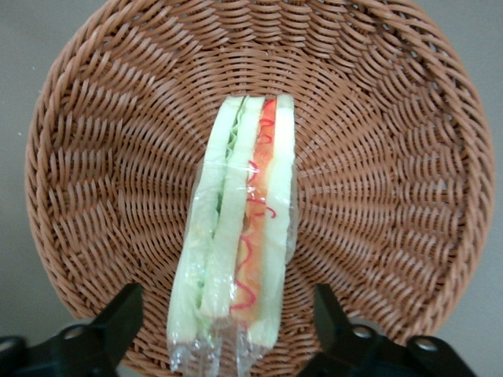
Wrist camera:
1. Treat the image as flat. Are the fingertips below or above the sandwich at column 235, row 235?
below
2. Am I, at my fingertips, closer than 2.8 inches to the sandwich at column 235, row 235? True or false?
true
